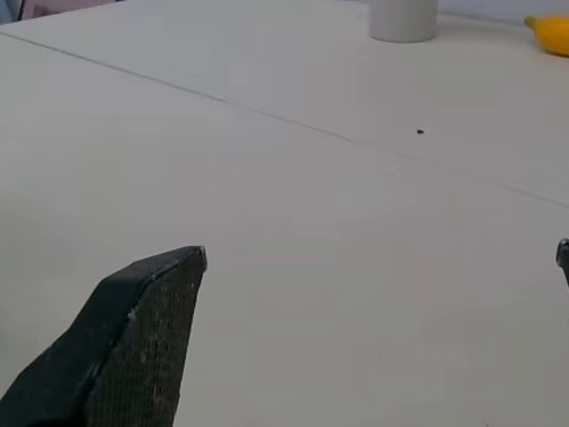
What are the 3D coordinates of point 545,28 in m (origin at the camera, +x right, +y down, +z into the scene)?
(0.271, -0.192, 0.519)

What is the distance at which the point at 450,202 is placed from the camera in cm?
29.1

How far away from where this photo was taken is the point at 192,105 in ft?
1.458

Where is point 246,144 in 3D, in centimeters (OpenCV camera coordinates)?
(-2.6, -4.8, 37.1)

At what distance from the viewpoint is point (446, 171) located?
323mm

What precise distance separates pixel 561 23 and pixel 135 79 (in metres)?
0.431

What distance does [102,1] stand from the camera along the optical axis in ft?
3.629

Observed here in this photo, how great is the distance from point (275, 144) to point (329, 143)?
0.125ft

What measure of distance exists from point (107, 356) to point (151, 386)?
1.4cm

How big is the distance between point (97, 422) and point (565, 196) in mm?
296

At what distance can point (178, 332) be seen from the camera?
3.56 inches

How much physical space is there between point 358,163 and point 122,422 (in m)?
0.286

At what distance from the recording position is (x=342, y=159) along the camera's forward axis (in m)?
0.345

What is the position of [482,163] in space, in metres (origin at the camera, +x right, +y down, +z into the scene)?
(0.128, -0.033, 0.329)

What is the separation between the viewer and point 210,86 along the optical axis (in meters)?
0.484

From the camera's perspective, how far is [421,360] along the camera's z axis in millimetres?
186

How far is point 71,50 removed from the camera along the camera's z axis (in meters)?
0.605
